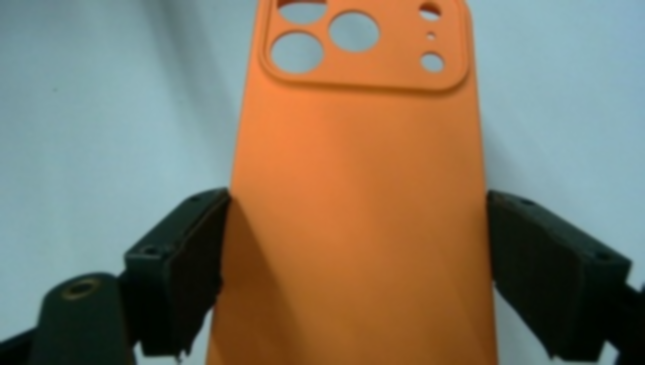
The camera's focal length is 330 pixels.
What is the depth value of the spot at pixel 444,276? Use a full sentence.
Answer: The spot at pixel 444,276 lies at roughly 0.079 meters from the camera.
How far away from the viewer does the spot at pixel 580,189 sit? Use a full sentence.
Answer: Looking through the camera, the spot at pixel 580,189 is about 0.170 meters away.
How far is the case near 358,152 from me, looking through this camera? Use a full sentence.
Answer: The case near 358,152 lies at roughly 0.088 meters from the camera.
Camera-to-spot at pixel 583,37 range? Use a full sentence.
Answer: Looking through the camera, the spot at pixel 583,37 is about 0.203 meters away.
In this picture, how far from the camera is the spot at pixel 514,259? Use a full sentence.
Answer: Looking through the camera, the spot at pixel 514,259 is about 0.074 meters away.
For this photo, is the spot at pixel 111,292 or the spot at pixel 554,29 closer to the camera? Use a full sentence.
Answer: The nearer to the camera, of the spot at pixel 111,292 and the spot at pixel 554,29, is the spot at pixel 111,292.
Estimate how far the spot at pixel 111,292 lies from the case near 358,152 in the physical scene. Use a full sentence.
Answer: The vector from the case near 358,152 to the spot at pixel 111,292 has a length of 0.061 meters.
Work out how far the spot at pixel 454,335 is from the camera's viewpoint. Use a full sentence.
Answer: Looking through the camera, the spot at pixel 454,335 is about 0.076 meters away.
